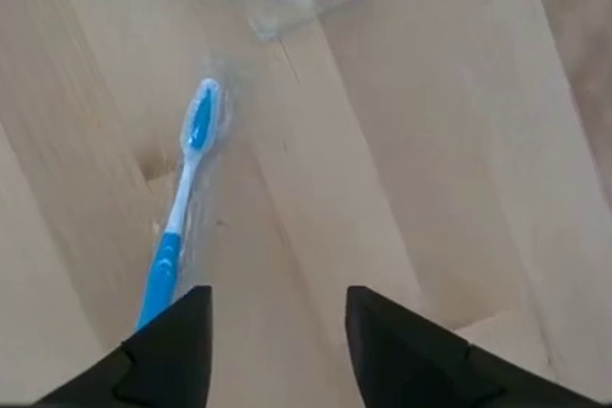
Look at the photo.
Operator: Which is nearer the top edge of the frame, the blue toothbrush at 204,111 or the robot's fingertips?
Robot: the blue toothbrush at 204,111
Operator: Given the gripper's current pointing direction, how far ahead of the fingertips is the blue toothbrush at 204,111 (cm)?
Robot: 8.9 centimetres
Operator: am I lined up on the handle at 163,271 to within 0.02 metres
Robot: no
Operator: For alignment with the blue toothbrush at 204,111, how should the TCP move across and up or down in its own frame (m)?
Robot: 0.025 metres left, 0.035 metres up
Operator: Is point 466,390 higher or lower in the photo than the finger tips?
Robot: lower
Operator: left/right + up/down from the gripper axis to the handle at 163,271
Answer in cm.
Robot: 4.4 centimetres left, 3.1 centimetres down
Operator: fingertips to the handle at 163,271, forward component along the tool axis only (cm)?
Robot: 8.1 centimetres
